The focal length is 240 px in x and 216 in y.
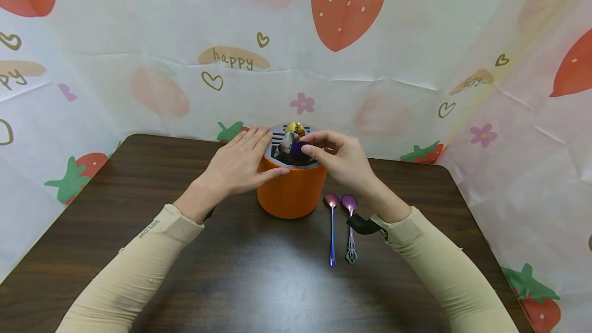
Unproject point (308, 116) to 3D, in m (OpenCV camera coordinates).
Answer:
(0.026, -0.156, 0.670)

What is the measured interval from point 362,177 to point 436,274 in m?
0.183

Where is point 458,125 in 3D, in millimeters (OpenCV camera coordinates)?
(472, -135, 704)

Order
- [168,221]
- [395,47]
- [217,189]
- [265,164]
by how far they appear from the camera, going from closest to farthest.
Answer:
[168,221] < [217,189] < [265,164] < [395,47]

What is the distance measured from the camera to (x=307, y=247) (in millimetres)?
542

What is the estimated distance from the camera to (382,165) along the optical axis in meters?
0.775

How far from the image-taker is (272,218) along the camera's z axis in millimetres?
582

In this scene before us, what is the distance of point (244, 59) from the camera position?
52.5 centimetres

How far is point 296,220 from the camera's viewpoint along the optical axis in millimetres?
587

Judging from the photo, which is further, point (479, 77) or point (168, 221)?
point (479, 77)

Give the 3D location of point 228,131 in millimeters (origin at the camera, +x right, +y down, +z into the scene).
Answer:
(-213, -118, 720)

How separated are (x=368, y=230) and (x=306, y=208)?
0.190 metres

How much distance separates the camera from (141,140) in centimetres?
71.0

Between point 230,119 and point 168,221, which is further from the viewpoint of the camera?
point 230,119

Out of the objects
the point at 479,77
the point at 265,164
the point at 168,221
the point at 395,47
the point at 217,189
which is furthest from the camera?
the point at 479,77

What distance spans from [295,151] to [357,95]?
29.8 centimetres

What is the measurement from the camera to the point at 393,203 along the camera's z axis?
0.358 metres

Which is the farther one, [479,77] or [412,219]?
[479,77]

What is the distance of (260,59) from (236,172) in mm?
305

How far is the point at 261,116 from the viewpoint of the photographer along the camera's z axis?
2.227 feet

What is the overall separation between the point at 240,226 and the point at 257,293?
0.158m

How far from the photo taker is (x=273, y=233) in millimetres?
557

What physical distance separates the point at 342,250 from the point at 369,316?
14.1cm
